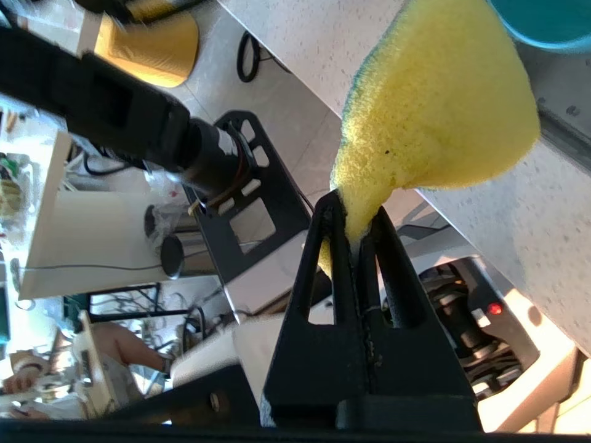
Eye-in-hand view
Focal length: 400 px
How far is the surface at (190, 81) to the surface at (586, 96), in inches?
The segment joining the surface at (190, 81) and the surface at (586, 96) has a length of 99.0 inches.
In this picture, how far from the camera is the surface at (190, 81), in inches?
The camera sees the surface at (190, 81) at a depth of 98.4 inches.
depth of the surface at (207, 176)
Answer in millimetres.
The range from the camera to the surface at (207, 176) is 519 millimetres.
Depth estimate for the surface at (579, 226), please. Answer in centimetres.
The surface at (579, 226) is at a depth of 28.2 centimetres.
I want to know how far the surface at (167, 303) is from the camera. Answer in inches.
From the viewpoint of this photo, the surface at (167, 303) is 114.0 inches away.
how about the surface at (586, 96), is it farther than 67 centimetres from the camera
no
